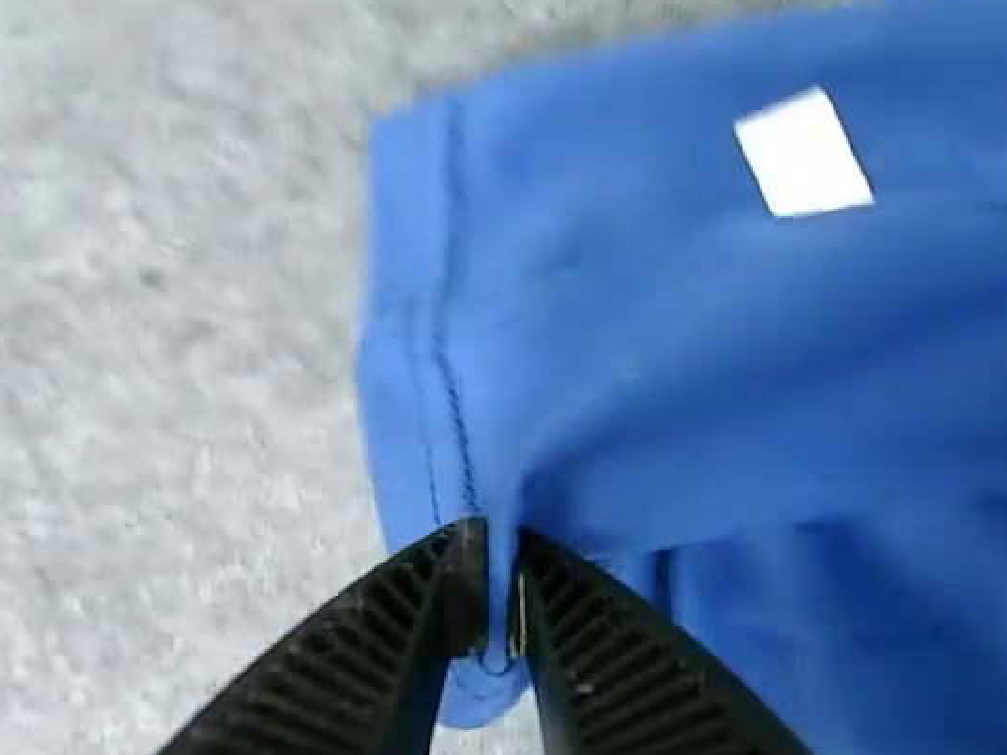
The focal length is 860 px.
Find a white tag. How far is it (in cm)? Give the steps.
Pixel: (803, 154)
Edges: (776, 103), (824, 211)
Size in the image = √((824 - 776)² + (211 - 103)²) = 118 px
Real size ≈ 2.1 cm
Distance = focal length × real size / size in the image = 860 × 2.1 / 118 = 15.3 cm
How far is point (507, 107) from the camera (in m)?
0.161
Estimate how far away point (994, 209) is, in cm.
15.5
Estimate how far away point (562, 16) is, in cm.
16.5
